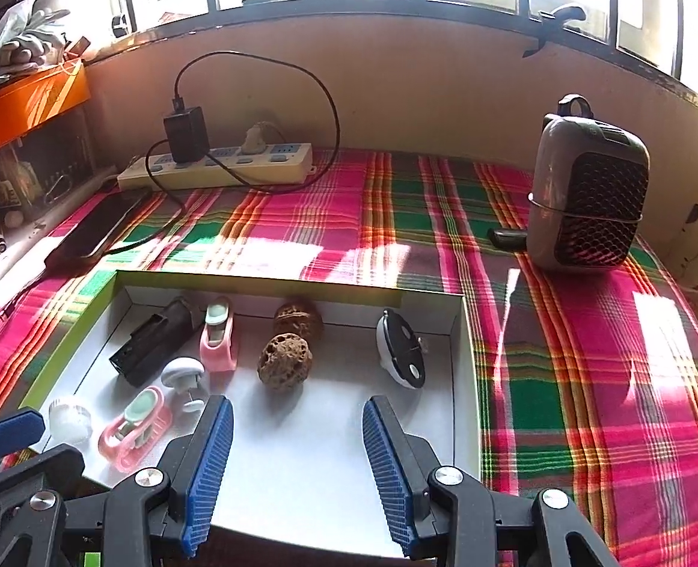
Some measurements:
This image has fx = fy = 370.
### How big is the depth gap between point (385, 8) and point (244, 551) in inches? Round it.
Approximately 9 in.

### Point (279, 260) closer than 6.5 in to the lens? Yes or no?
No

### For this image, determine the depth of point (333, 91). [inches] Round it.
The depth is 18 in.

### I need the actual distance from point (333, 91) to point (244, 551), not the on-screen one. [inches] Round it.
Roughly 20 in in a straight line.

